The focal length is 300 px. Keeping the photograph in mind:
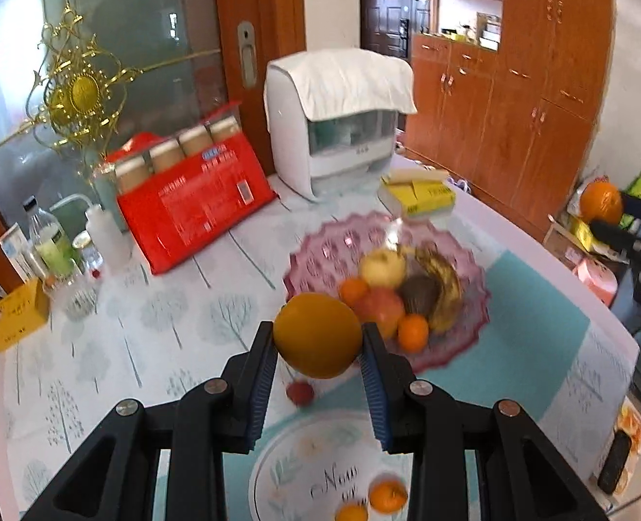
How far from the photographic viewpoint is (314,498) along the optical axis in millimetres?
248

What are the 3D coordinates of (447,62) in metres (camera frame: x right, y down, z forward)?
(0.877, -1.344, 1.577)

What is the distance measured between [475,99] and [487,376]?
189.8 cm

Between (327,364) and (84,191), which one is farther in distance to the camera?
(84,191)

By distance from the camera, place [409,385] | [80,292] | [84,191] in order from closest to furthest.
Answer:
[409,385] < [80,292] < [84,191]

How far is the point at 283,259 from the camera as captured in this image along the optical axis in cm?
50.6

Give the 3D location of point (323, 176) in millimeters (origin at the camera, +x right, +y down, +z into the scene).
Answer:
(6, -165, 572)

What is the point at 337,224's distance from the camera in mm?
467

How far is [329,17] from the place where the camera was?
525mm

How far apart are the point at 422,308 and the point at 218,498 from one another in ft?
1.19

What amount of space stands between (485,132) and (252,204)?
1.79m

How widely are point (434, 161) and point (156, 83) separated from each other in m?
2.10

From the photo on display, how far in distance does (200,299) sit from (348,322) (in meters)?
0.39

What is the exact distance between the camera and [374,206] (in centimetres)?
60.8

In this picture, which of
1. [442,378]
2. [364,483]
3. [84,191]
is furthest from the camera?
[84,191]

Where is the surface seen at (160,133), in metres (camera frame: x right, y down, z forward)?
(-0.345, -0.273, 0.536)

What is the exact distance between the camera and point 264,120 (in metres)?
0.63

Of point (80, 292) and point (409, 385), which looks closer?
point (409, 385)

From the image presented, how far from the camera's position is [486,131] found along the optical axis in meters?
1.62

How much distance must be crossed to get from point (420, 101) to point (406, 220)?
1966 millimetres

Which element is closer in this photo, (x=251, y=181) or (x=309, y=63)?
(x=309, y=63)

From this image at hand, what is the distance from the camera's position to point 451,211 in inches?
23.18

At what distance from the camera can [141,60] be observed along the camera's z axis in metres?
0.41
